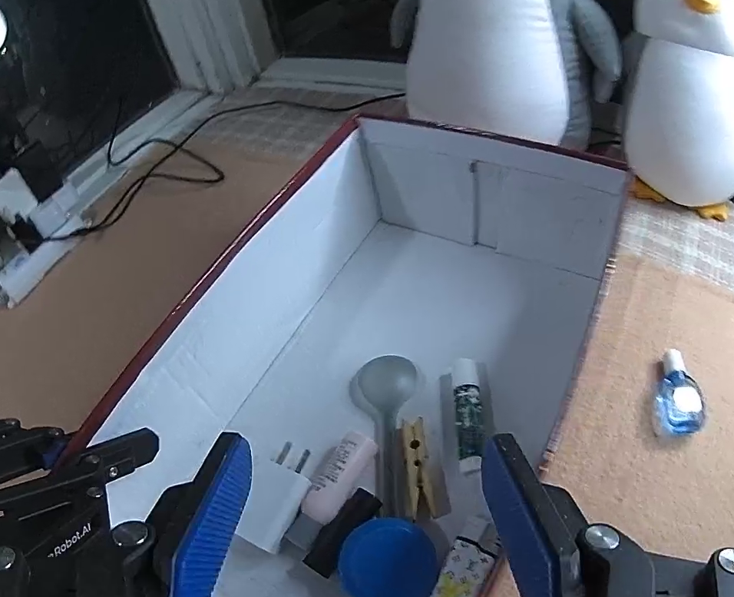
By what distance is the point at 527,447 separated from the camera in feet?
0.830

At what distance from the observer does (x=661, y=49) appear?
0.278m

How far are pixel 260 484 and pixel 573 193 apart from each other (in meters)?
0.257

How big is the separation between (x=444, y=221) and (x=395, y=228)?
0.149 feet

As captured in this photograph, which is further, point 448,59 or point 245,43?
point 245,43

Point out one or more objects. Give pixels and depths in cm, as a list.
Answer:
- small blue bottle [677, 403]: 23.5 cm
- blue round lid [387, 563]: 20.7 cm

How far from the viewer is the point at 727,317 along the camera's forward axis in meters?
0.277

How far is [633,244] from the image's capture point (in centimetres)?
33.8

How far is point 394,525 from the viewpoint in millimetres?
219

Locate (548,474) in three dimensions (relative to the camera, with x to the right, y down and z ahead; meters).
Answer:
(0.102, 0.098, 0.240)

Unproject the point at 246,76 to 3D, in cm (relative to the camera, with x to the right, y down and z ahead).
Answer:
(-18.0, -33.6, 64.5)

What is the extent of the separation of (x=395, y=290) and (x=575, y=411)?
0.500 ft

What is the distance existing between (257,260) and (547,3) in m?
0.295

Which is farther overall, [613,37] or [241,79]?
[241,79]

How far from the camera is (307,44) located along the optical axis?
0.619m

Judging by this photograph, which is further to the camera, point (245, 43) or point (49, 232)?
point (245, 43)

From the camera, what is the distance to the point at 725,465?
0.702 feet

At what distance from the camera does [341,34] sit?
0.578 metres
